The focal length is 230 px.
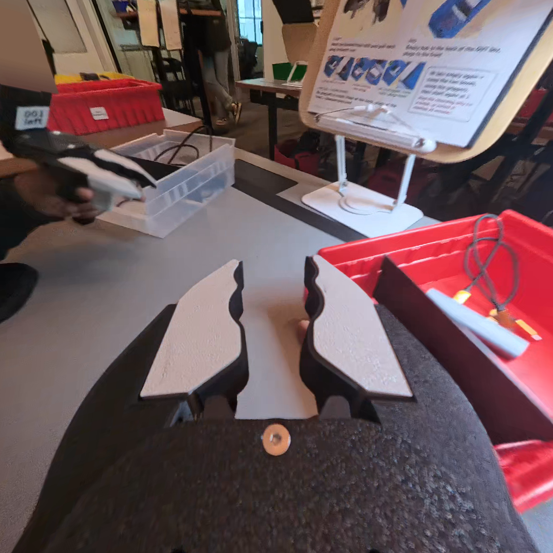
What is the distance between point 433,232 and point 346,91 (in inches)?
11.47

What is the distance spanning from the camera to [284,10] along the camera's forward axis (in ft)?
5.150

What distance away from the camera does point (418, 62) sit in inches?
12.74

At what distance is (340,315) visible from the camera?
0.087 meters

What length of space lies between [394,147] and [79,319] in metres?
0.524

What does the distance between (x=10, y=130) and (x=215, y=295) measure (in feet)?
1.267

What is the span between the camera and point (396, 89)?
13.63 inches

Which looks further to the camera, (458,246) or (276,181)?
(276,181)

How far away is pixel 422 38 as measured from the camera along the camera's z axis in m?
0.316

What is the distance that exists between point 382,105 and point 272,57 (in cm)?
548.2

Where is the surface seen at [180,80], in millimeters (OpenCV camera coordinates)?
(-1297, -2643, 3133)

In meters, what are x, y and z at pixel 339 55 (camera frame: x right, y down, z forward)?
(0.106, -0.373, 0.391)

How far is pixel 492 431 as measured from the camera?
204mm

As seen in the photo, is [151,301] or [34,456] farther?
[151,301]

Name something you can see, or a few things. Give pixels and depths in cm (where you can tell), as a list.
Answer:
- red bin (424,248): 29.9 cm
- counter (179,254): 40.9 cm
- clear bin (191,179)
- orange plug (504,317): 27.9 cm

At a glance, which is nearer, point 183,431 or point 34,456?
point 183,431

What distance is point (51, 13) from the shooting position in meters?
3.697

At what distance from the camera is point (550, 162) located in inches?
42.02
